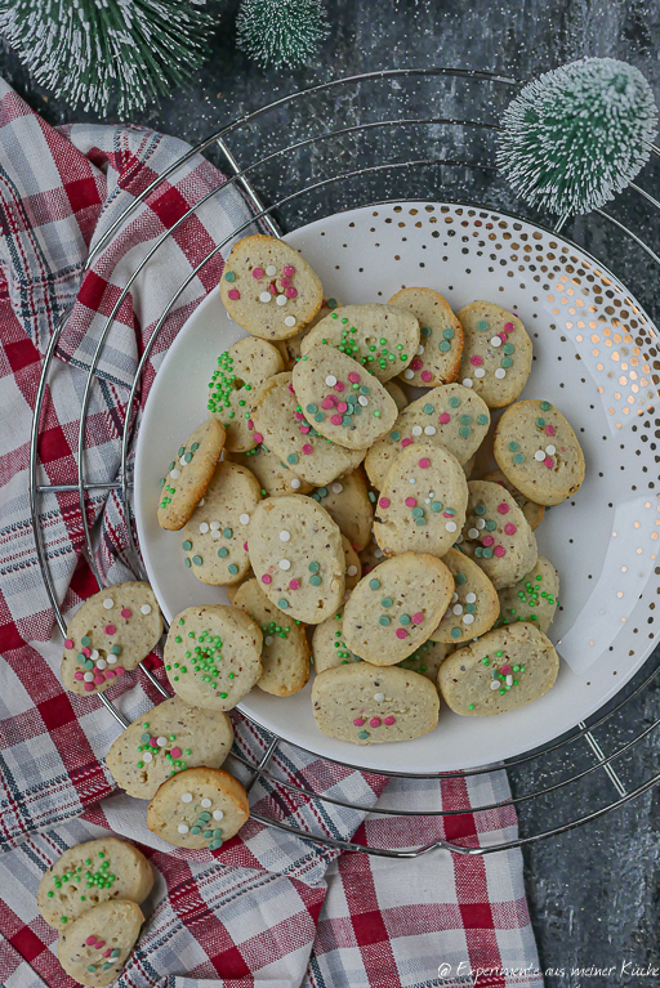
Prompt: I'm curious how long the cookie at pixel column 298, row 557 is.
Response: 5.1 cm

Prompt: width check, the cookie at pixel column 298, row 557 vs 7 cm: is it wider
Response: nope

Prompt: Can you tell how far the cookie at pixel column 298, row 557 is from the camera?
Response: 41.4 cm

